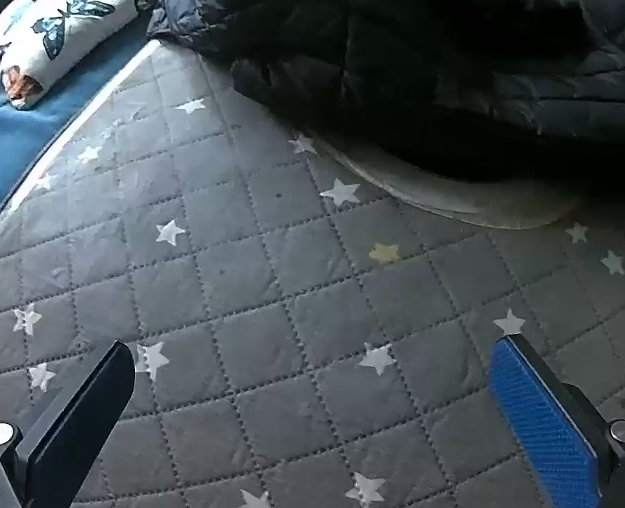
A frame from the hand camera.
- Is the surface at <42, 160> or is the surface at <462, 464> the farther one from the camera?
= surface at <42, 160>
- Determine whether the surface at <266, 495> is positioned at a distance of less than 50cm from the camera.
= yes
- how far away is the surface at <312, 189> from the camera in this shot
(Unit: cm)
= 38.6
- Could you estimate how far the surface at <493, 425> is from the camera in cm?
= 29.2
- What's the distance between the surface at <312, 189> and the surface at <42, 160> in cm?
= 31.6
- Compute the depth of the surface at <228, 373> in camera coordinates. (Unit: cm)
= 31.9
